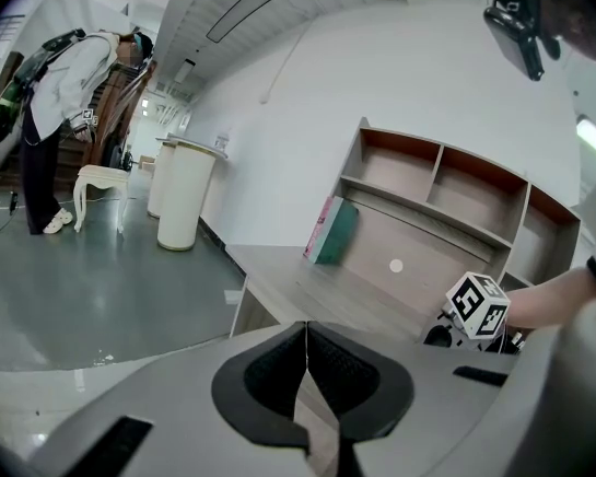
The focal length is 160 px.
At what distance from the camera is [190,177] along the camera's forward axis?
94.1 centimetres

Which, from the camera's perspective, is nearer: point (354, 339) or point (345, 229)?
point (354, 339)

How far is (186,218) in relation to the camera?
3.378 ft

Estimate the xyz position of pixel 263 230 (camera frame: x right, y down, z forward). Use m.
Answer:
(-0.219, -0.052, 1.017)

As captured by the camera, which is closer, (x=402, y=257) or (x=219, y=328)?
(x=402, y=257)

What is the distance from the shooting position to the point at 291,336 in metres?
0.08

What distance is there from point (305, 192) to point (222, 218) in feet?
2.77

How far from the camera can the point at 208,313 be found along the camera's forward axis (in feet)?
2.20

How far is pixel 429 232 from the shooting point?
49.1cm

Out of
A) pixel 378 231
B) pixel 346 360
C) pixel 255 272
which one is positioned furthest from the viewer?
pixel 378 231

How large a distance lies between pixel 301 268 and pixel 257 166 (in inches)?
35.34

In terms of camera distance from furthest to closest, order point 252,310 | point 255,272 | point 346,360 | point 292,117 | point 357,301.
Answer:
point 292,117, point 252,310, point 357,301, point 255,272, point 346,360

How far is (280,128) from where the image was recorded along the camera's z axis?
1.00 metres

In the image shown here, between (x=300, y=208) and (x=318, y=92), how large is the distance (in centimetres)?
76.0

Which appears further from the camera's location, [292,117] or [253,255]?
[292,117]

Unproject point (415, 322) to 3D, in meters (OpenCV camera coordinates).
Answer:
(0.359, 0.258, 0.408)

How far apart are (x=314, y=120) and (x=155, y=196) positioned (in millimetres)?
1463

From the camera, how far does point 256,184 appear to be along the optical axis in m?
1.09

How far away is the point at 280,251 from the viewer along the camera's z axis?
0.58 meters

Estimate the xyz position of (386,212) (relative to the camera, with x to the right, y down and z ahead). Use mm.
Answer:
(343, -102, 589)

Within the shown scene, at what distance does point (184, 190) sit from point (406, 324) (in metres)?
1.32

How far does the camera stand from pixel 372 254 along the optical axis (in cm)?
62.3

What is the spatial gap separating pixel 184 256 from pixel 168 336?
66.3 centimetres
